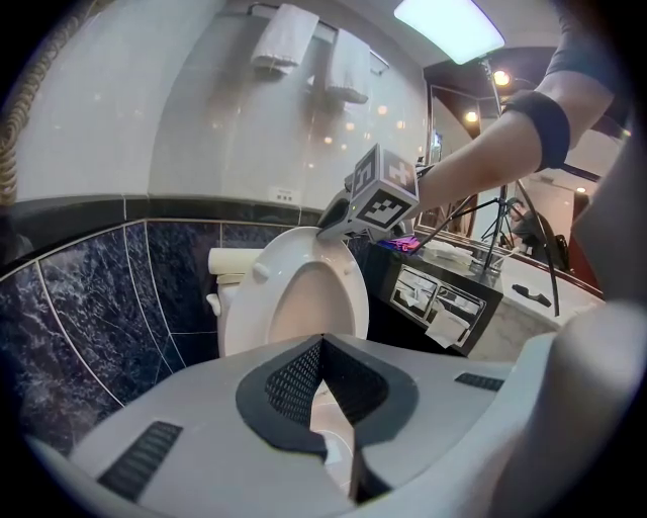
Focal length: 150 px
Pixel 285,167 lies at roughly 42.1 cm from the camera.
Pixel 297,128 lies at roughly 39.2 cm from the camera.
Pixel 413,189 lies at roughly 15.5 cm from the camera.
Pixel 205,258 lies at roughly 39.7 cm from the camera.
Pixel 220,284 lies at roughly 34.5 cm from the camera.
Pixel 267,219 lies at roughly 44.8 cm from the camera.
